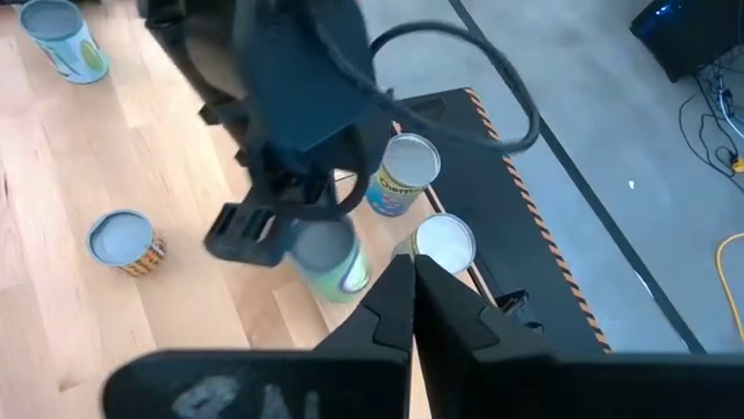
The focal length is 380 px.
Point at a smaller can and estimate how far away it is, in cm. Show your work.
Pixel: (443, 240)
Opposite edges: (412, 232), (475, 251)
Span in pixels = √((475 − 412)² + (251 − 232)²) = 66 px
True span ≈ 7.2 cm
Depth = focal length × true span ÷ span in pixels = 380 × 7.2 ÷ 66 = 41.5 cm
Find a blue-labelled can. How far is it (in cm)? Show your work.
Pixel: (50, 18)
Opposite edges: (47, 54), (84, 24)
Span in pixels = √((84 − 47)² + (54 − 24)²) = 48 px
True span ≈ 5.9 cm
Depth = focal length × true span ÷ span in pixels = 380 × 5.9 ÷ 48 = 46.7 cm
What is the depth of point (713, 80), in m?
2.251
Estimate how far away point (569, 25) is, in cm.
224.2
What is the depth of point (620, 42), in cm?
229.4
